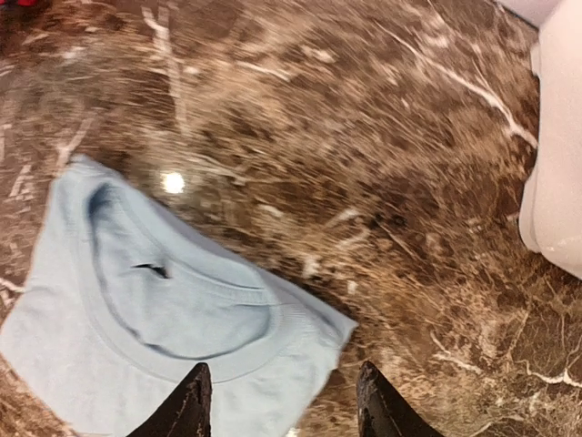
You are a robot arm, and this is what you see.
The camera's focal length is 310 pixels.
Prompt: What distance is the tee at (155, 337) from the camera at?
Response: 0.186 m

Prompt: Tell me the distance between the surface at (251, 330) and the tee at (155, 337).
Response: 0.067 m

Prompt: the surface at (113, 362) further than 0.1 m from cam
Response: Yes

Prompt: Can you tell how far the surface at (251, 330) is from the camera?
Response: 0.181 m

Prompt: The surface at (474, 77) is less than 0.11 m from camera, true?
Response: No

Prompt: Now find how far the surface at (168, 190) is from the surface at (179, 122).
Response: 0.055 m

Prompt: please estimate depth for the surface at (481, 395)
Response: 0.183 m

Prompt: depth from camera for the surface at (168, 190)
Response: 0.222 m

